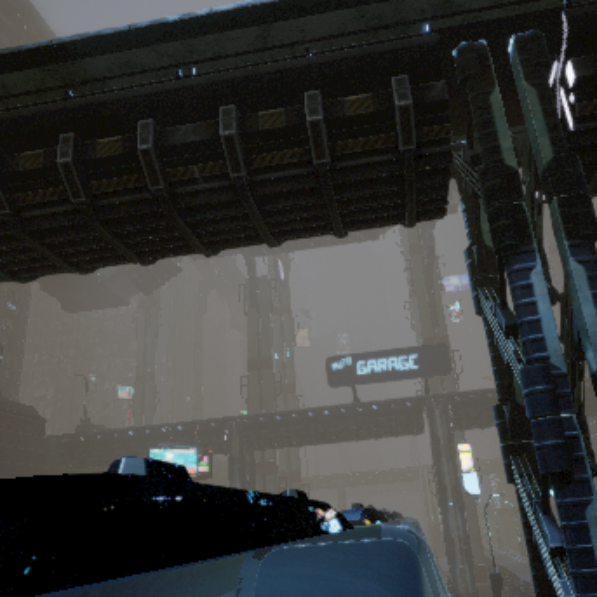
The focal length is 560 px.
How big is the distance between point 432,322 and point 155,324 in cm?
3342

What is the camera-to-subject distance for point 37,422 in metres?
38.6

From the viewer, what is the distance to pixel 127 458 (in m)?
2.04

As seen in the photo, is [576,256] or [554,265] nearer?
[576,256]

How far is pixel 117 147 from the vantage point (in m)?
9.05

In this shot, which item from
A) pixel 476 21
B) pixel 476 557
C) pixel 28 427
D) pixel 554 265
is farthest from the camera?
pixel 554 265

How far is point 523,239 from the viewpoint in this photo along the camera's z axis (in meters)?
7.52

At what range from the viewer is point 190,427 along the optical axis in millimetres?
39824

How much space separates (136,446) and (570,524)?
36.2 meters

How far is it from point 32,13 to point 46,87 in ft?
221

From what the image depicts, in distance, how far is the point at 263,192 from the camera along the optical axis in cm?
916

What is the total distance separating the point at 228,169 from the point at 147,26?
235 cm

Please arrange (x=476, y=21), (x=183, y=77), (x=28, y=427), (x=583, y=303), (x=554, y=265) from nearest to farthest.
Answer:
(x=583, y=303), (x=476, y=21), (x=183, y=77), (x=28, y=427), (x=554, y=265)

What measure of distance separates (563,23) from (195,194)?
21.2 feet

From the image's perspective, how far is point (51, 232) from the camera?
1009 cm

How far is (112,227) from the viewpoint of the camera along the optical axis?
992 centimetres

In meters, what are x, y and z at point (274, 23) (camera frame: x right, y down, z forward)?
(-0.34, -4.13, 8.45)

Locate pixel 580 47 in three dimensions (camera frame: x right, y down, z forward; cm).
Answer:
(421, -372, 812)

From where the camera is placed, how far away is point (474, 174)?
895cm

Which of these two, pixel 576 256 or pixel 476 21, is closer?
pixel 576 256

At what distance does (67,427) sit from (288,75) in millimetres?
82731

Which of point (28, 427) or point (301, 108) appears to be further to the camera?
point (28, 427)

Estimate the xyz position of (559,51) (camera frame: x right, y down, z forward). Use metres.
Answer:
(4.41, -4.15, 9.21)
